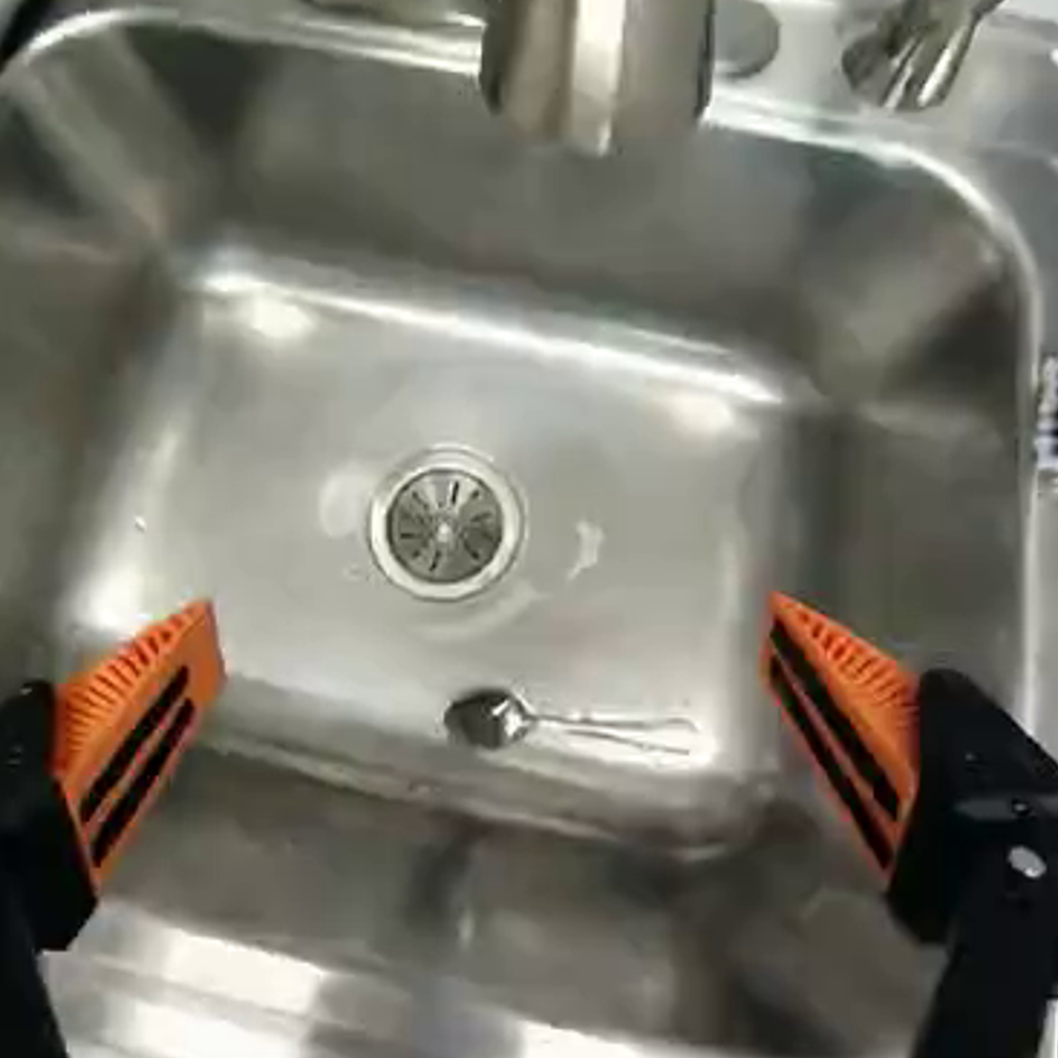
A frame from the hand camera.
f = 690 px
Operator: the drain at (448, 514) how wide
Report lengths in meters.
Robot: 0.108m.
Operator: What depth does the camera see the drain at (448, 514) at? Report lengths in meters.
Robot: 0.504m.
